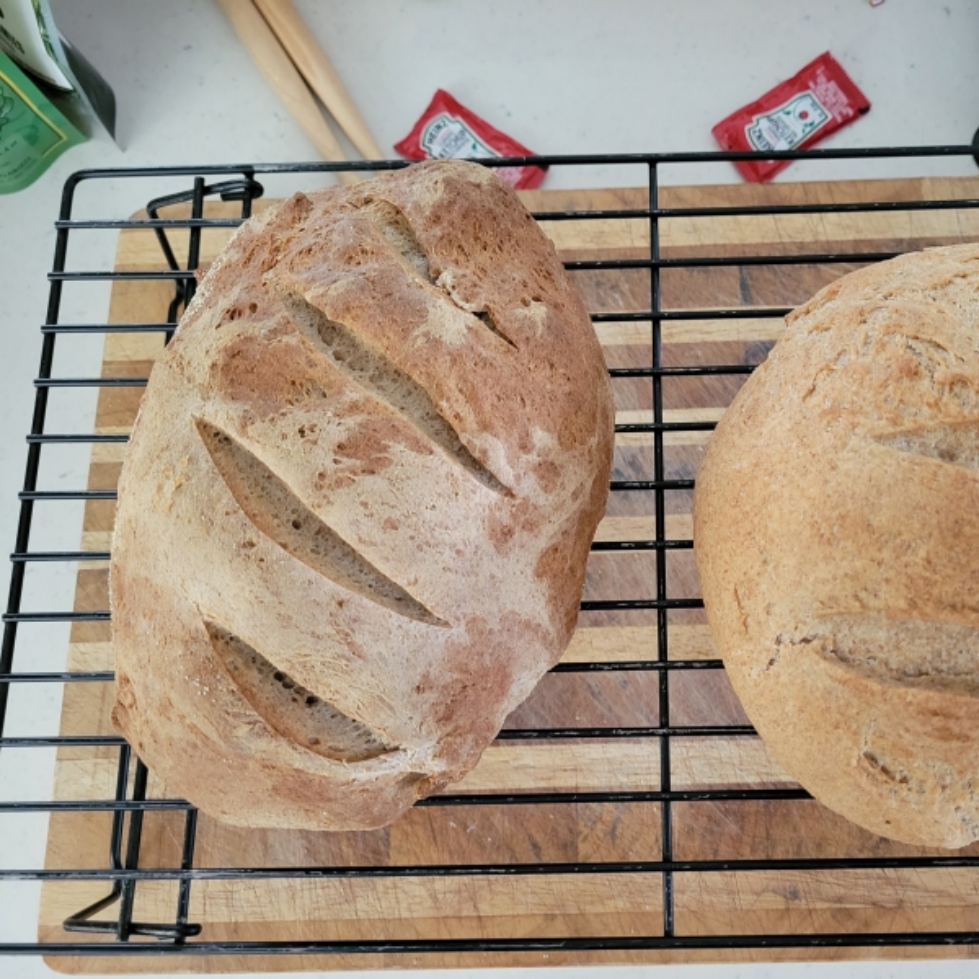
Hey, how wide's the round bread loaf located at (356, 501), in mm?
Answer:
170 mm
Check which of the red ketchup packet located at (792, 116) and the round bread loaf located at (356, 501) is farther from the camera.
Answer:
the red ketchup packet
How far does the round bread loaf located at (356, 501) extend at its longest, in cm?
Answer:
25.2 cm
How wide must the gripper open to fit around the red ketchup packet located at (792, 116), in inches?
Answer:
1.4 in
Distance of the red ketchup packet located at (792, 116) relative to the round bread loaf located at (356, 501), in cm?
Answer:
37.0 cm
